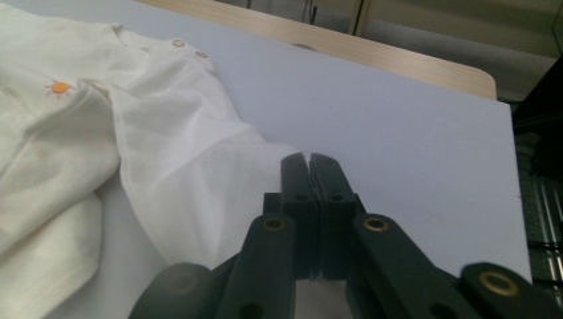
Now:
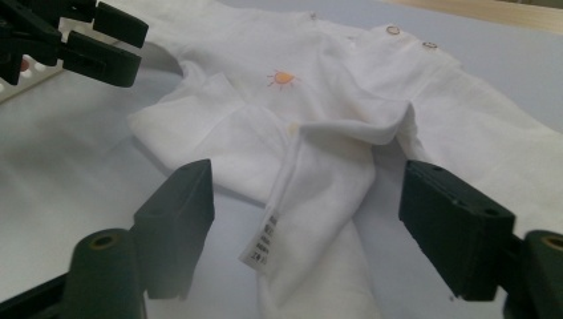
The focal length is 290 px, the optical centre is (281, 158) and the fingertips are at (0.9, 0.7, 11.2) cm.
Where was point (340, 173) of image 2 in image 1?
[70, 165]
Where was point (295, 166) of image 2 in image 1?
[11, 163]
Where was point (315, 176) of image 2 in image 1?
[36, 169]
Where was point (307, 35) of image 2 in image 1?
[105, 46]
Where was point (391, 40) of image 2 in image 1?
[174, 51]
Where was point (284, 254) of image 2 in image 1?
out of view
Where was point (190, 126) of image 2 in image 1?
out of view
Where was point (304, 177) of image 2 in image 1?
[22, 171]
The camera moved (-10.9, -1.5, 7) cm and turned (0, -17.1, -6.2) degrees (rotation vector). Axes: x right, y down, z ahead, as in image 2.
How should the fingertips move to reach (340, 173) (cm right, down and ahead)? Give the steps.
In image 1: (70, 165)
Lens distortion: small
Without the rotation = (70, 165) rotated by (0, 17.1, 6.2) degrees = (182, 149)
Disparity in x = 182 - 340 = -158 px
Pixels from centre = 182 - 281 = -99 px
Depth = (focal length · move right - pixels from centre · move ahead) / disparity = (290 · (-10.9) - (-99) · 7) / (-158) = (-3161 - (-693)) / (-158) = -2468 / (-158) = 15.6 cm
Right of the camera = (x - centre x) · depth / focal length = (340 - 281) · 15.6 / 290 = 3.2 cm
Down from the camera = (y - centre y) · depth / focal length = (173 - 158) · 15.6 / 290 = 0.8 cm
From the fingertips = (right, down, depth) - fingertips = (3.2, 0.8, 15.6) - (0.9, 0.7, 11.2) = (2.3, 0.1, 4.4) cm
Between the fingers? no
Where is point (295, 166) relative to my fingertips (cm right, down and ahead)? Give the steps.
In image 1: (11, 163)
Lens distortion: small
Without the rotation = (11, 163) rotated by (0, 17.1, 6.2) degrees = (141, 142)
Disparity in x = 141 - 295 = -154 px
Pixels from centre = 141 - 281 = -140 px
Depth = (focal length · move right - pixels from centre · move ahead) / disparity = (290 · (-10.9) - (-140) · 7) / (-154) = (-3161 - (-980)) / (-154) = -2181 / (-154) = 14.2 cm
Right of the camera = (x - centre x) · depth / focal length = (295 - 281) · 14.2 / 290 = 0.7 cm
Down from the camera = (y - centre y) · depth / focal length = (166 - 158) · 14.2 / 290 = 0.4 cm
From the fingertips = (right, down, depth) - fingertips = (0.7, 0.4, 14.2) - (0.9, 0.7, 11.2) = (-0.2, -0.3, 3.0) cm
Between the fingers? no
